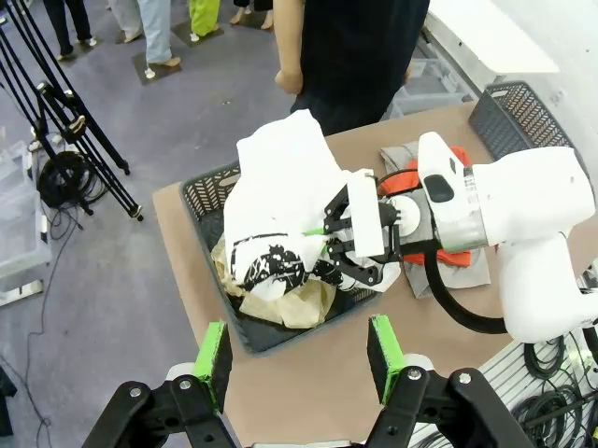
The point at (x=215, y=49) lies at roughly 2.08 m from the camera.
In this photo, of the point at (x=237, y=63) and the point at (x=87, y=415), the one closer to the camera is the point at (x=87, y=415).
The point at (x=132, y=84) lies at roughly 1.90 m from the camera.
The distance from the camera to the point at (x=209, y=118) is 1.82 m.
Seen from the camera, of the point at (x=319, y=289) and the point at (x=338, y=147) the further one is the point at (x=338, y=147).
